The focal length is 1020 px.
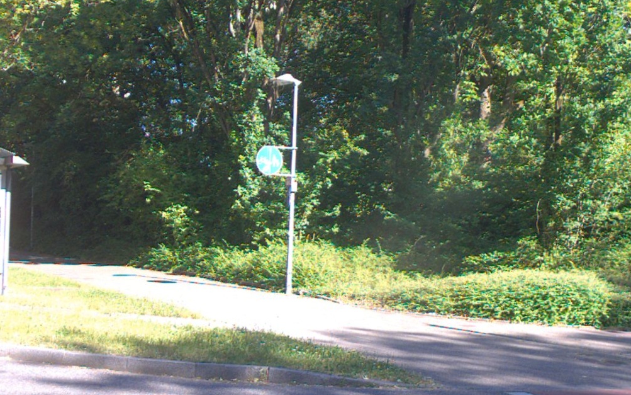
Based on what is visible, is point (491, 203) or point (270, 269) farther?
point (491, 203)

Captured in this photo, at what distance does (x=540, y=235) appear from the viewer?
26250 millimetres

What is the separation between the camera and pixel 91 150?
139 ft

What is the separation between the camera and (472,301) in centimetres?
1850

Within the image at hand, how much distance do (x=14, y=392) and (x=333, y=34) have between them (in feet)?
102

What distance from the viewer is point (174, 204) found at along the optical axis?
30187 mm

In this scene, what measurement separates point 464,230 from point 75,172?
613 inches

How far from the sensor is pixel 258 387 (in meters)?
10.0

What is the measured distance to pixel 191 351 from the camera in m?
11.4

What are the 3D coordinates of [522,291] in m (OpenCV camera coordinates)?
(3.69, 1.59, 18.20)

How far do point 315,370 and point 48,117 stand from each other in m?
29.8

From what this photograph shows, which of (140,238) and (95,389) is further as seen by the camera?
(140,238)

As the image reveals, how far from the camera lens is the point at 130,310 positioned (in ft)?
55.5

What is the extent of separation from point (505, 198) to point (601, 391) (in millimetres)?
13413

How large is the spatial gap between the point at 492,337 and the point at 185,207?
15739 mm

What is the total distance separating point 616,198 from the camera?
77.0 ft

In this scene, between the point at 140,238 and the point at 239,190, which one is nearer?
the point at 239,190

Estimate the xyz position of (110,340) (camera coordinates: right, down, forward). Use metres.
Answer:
(-2.41, 1.60, 11.84)

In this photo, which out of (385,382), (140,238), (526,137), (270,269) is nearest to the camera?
(385,382)

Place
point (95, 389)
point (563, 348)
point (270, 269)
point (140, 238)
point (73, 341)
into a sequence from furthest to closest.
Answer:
point (140, 238) → point (270, 269) → point (563, 348) → point (73, 341) → point (95, 389)

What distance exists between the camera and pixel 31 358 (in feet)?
36.8

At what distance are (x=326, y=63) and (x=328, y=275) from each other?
16692 millimetres

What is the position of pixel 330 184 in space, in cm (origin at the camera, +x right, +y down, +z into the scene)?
(38, -31, 2593)
